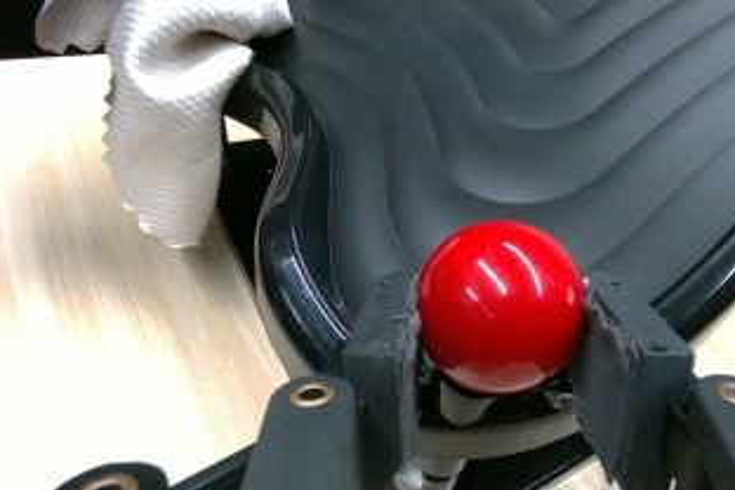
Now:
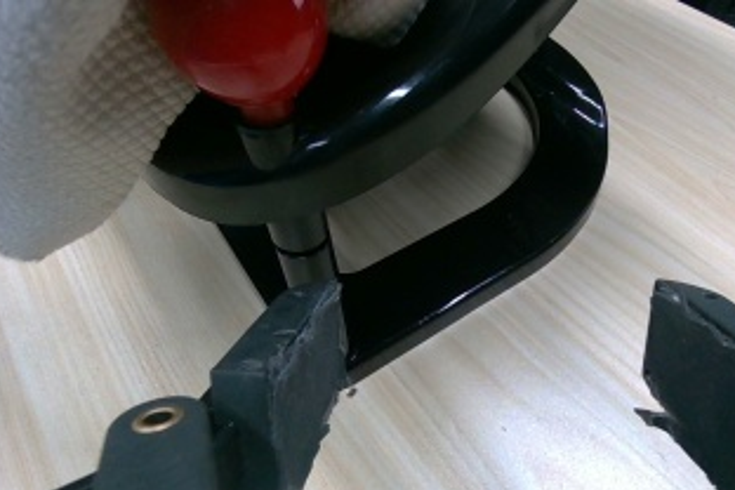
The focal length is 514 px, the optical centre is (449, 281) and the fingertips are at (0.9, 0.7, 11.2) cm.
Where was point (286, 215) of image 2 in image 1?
[447, 455]
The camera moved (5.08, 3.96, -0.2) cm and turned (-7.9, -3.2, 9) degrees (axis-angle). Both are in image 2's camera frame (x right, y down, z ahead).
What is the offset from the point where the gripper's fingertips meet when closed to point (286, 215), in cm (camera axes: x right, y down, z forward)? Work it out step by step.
Same point in image 1: (447, 455)
Lens distortion: small
Without the rotation = (447, 455) rotated by (7.9, 3.2, -9) degrees = (496, 376)
Disparity in x = 496 - 286 = 210 px
Pixels from centre = 496 - 449 = 47 px
Depth = (focal length * move right - pixels from centre * move ahead) / disparity = (514 * 5.08 - 47 * (-0.2)) / 210 = (2611.12 - (-9.4)) / 210 = 2620.52 / 210 = 12.5 cm
Right of the camera = (x - centre x) * depth / focal length = (286 - 449) * 12.5 / 514 = -4.0 cm
Down from the camera = (y - centre y) * depth / focal length = (215 - 281) * 12.5 / 514 = -1.6 cm
From the fingertips = (right, down, depth) - fingertips = (-4.0, -1.6, 12.5) - (0.9, 0.7, 11.2) = (-4.9, -2.3, 1.3) cm
Between the fingers? no
